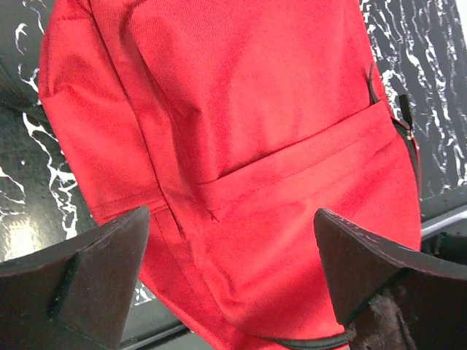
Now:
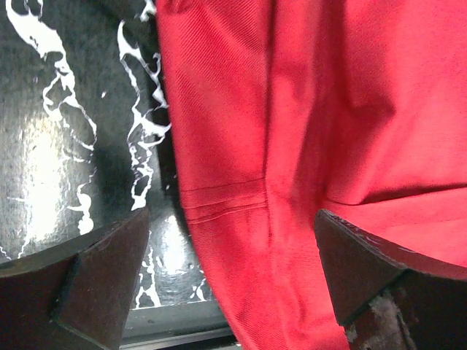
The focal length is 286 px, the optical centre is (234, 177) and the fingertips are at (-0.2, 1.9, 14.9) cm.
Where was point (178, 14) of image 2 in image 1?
[54, 95]
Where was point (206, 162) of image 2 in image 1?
[104, 185]
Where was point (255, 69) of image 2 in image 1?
[122, 114]
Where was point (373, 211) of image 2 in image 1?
[232, 182]
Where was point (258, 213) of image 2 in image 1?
[164, 214]
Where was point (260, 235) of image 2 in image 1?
[172, 231]
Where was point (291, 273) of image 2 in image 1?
[211, 256]
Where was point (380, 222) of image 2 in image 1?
[243, 188]
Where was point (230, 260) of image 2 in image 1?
[151, 257]
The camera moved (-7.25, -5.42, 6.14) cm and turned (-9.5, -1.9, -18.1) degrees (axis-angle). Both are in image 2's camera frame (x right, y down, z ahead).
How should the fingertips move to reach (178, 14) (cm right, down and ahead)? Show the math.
Match in image 1: (54, 95)
Lens distortion: small
Without the rotation = (54, 95) rotated by (9.5, 1.9, 18.1) degrees = (97, -12)
Parallax in x = 97 - 178 = -81 px
Pixels from centre = 97 - 234 = -137 px
Depth = (focal length * move right - pixels from centre * move ahead) / parallax = (286 * (-7.25) - (-137) * 6.14) / (-81) = (-2073.5 - (-841.18)) / (-81) = -1232.32 / (-81) = 15.2 cm
Right of the camera = (x - centre x) * depth / focal length = (178 - 234) * 15.2 / 286 = -3.0 cm
Down from the camera = (y - centre y) * depth / focal length = (14 - 177) * 15.2 / 286 = -8.7 cm
Offset = (right, down, depth) - fingertips = (-3.0, -8.7, 15.2) - (-0.2, 1.9, 14.9) = (-2.8, -10.6, 0.3) cm
Would the fingertips close on that exact spot? no
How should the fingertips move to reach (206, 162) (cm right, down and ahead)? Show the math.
Match in image 1: (104, 185)
Lens distortion: small
Without the rotation = (104, 185) rotated by (9.5, 1.9, 18.1) degrees = (124, 99)
Parallax in x = 124 - 206 = -82 px
Pixels from centre = 124 - 234 = -110 px
Depth = (focal length * move right - pixels from centre * move ahead) / parallax = (286 * (-7.25) - (-110) * 6.14) / (-82) = (-2073.5 - (-675.4)) / (-82) = -1398.1 / (-82) = 17.0 cm
Right of the camera = (x - centre x) * depth / focal length = (206 - 234) * 17.0 / 286 = -1.7 cm
Down from the camera = (y - centre y) * depth / focal length = (162 - 177) * 17.0 / 286 = -0.9 cm
Offset = (right, down, depth) - fingertips = (-1.7, -0.9, 17.0) - (-0.2, 1.9, 14.9) = (-1.5, -2.8, 2.1) cm
Would the fingertips close on that exact spot? no
